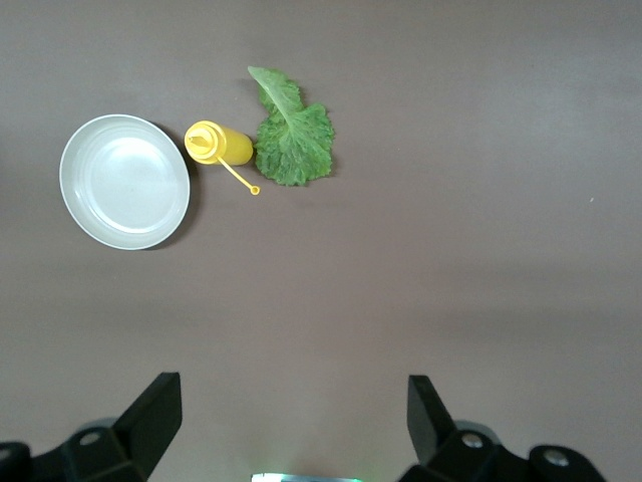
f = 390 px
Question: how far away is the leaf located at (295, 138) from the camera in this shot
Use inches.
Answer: Around 21.5 in.

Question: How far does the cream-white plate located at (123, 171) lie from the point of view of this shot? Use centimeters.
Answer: Close to 58.5 cm.

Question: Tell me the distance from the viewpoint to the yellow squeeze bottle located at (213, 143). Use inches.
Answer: I'd say 16.9 in.

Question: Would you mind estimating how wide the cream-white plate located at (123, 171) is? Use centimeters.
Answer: It measures about 19.5 cm.

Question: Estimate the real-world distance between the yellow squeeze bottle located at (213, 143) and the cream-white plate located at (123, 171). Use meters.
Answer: It's about 0.239 m.

